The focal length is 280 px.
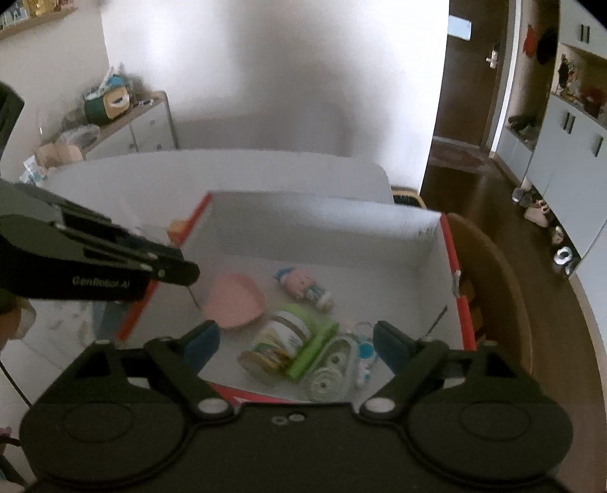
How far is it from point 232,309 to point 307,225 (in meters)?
0.12

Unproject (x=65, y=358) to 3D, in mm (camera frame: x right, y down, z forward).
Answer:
(-311, 126, 262)

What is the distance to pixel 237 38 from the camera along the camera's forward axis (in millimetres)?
840

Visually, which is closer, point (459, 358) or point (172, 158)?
point (459, 358)

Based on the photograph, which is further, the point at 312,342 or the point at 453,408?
the point at 312,342

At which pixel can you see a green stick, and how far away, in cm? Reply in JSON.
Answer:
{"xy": [311, 355], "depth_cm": 25.3}

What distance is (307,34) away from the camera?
819 millimetres

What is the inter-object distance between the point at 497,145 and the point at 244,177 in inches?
102.29

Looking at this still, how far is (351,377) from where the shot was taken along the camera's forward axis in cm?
24.0

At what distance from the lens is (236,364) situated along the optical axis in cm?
27.1

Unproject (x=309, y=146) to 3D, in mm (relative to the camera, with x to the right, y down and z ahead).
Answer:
(38, -519, 1188)

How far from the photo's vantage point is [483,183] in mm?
1826

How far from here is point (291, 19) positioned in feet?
2.54

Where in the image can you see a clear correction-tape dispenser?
[330, 374]

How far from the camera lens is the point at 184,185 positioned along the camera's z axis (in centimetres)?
50.9

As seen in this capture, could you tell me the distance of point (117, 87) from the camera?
81.6 cm

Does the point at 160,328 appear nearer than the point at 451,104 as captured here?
Yes

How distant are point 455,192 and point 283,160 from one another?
1.63 metres

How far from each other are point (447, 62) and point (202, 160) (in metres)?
2.32

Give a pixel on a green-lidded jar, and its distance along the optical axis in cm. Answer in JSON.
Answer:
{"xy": [281, 341], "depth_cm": 24.0}
